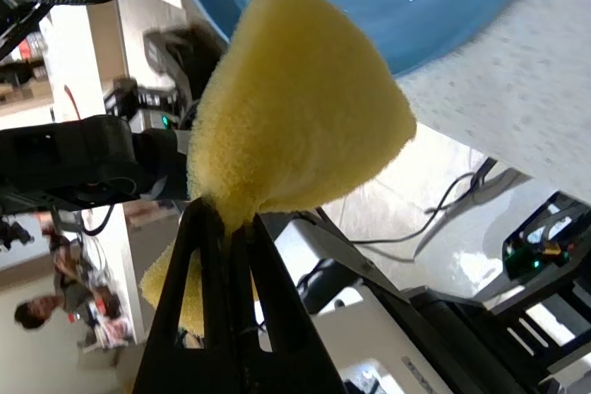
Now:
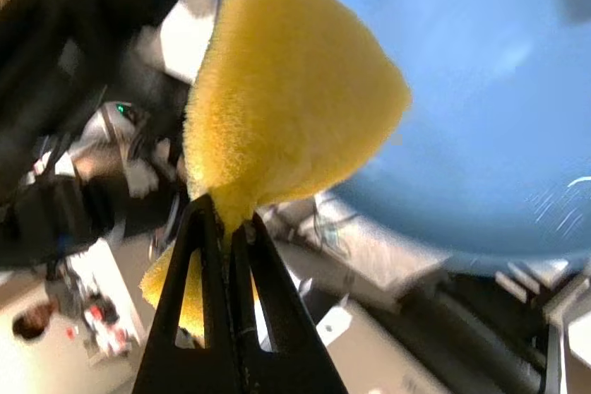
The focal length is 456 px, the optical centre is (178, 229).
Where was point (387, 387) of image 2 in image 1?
[384, 361]
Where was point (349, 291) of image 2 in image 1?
[364, 276]
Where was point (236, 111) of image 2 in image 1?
moved
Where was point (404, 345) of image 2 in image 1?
[408, 333]
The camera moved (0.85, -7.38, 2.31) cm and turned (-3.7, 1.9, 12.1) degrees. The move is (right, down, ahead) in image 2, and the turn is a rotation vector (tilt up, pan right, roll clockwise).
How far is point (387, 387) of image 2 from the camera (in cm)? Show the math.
Same point in image 1: (384, 361)
Lens distortion: small
Without the rotation = (384, 361) rotated by (3.7, -1.9, -12.1) degrees = (383, 285)
Disparity in y = 285 − 387 = -102 px
Pixels from centre = 285 − 229 = 56 px
Depth = (focal length × move down − pixels from centre × move ahead) ÷ disparity = (456 × (-7.38) − 56 × 2.31) ÷ (-102) = (-3365.28 − 129.36) ÷ (-102) = -3494.64 ÷ (-102) = 34.3 cm
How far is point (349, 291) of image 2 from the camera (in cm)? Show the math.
Same point in image 1: (364, 276)
Lens distortion: small
Without the rotation = (364, 276) rotated by (3.7, -1.9, -12.1) degrees = (349, 208)
Disparity in y = 208 − 291 = -83 px
Pixels from centre = 208 − 229 = -21 px
Depth = (focal length × move down − pixels from centre × move ahead) ÷ disparity = (456 × (-7.38) − (-21) × 2.31) ÷ (-83) = (-3365.28 − (-48.51)) ÷ (-83) = -3316.77 ÷ (-83) = 40.0 cm
